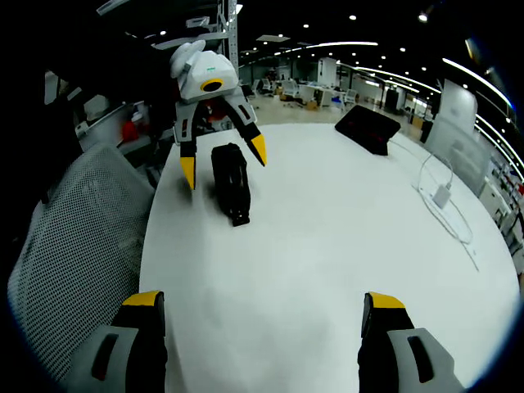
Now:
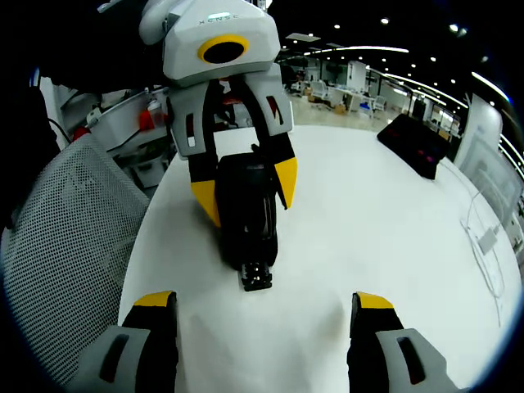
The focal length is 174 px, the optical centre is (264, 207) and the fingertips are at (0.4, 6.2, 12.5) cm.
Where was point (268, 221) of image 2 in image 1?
[245, 178]
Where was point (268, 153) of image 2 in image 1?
[245, 134]
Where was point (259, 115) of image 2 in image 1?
[236, 115]
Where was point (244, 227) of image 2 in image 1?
[229, 178]
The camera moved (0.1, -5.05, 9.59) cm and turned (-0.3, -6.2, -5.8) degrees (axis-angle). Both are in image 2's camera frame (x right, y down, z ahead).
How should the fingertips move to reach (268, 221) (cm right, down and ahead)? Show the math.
Match in image 1: (245, 178)
Lens distortion: small
With the camera's turn undone = (245, 178) rotated by (0.3, 6.2, 5.8) degrees = (267, 176)
Disparity in y = 176 - 221 = -45 px
Pixels from centre = 176 - 207 = -31 px
Depth = (focal length * move down - pixels from centre * move ahead) / disparity = (174 * (-5.05) - (-31) * 9.59) / (-45) = (-878.7 - (-297.29)) / (-45) = -581.41 / (-45) = 12.9 cm
Right of the camera = (x - centre x) * depth / focal length = (268 - 264) * 12.9 / 174 = 0.3 cm
Down from the camera = (y - centre y) * depth / focal length = (221 - 207) * 12.9 / 174 = 1.0 cm
Offset = (right, down, depth) - fingertips = (0.3, 1.0, 12.9) - (0.4, 6.2, 12.5) = (-0.1, -5.2, 0.4) cm
Between the fingers? no
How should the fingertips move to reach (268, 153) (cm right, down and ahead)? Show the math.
Match in image 1: (245, 134)
Lens distortion: too large to triangulate
Depth by eye ≈ 14.3 cm
Right of the camera ≈ 0.4 cm
Down from the camera ≈ -4.6 cm
Offset = (right, down, depth) - fingertips = (0.4, -4.6, 14.3) - (0.4, 6.2, 12.5) = (0.0, -10.8, 1.8) cm
Between the fingers? no
